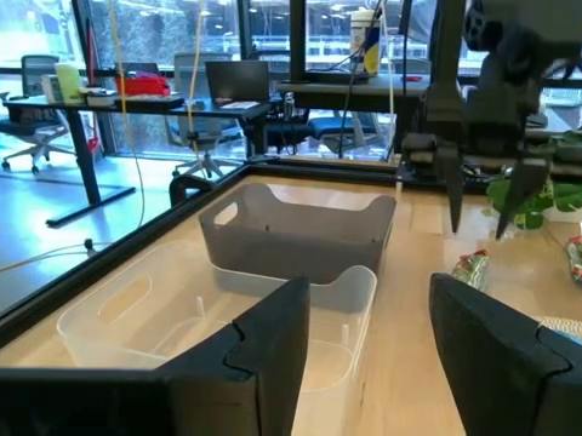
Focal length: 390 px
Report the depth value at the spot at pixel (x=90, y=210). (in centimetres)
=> 294.0
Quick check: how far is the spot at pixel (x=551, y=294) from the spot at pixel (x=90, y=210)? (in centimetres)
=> 306.6
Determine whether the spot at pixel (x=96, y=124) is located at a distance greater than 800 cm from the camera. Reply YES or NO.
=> NO
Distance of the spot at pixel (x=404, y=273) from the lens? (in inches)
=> 18.0
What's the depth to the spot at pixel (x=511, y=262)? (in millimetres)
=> 473
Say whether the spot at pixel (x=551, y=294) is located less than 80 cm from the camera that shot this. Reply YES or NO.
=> YES
